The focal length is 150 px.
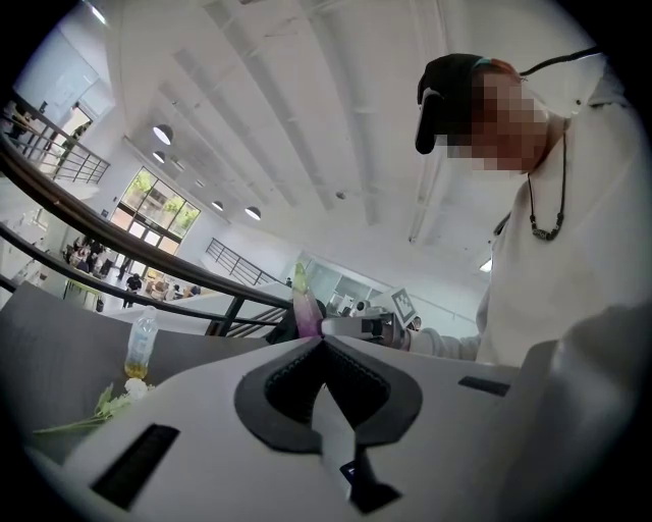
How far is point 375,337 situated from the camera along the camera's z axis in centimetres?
21.8

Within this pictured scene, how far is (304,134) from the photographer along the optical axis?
2.572 metres

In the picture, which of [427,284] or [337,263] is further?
[337,263]

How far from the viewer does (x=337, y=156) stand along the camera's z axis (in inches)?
108.28

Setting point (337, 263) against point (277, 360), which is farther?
point (337, 263)

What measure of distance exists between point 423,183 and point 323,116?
1.984 m

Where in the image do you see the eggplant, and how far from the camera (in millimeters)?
(305, 303), 209 millimeters

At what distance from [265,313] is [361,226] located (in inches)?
133.59

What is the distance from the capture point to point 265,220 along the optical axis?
5.842m

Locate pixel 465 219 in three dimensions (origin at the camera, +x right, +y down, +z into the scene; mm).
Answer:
(2544, -720, 2139)

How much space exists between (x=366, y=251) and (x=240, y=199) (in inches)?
213.22

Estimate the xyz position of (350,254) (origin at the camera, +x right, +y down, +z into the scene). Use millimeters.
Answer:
(767, -149, 4227)

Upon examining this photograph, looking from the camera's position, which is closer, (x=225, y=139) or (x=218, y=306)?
(x=218, y=306)

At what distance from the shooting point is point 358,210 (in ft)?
13.149

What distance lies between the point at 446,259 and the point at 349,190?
2865 millimetres

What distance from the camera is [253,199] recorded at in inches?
216.00

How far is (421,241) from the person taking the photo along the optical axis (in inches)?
129.09

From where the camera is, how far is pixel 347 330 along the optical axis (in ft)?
0.642
